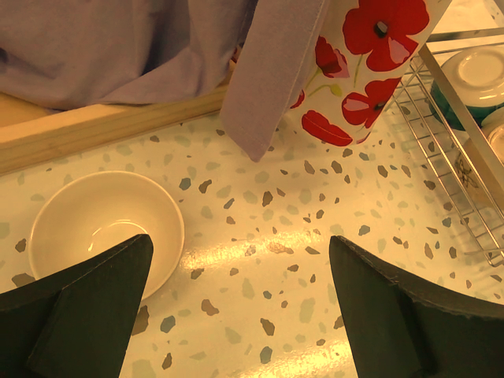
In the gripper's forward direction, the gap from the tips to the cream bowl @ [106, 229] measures 95 millimeters.
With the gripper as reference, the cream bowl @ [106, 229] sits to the left.
